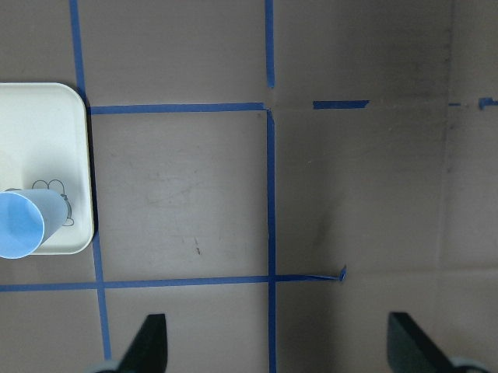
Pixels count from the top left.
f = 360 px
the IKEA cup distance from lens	17.8 inches
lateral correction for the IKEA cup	left
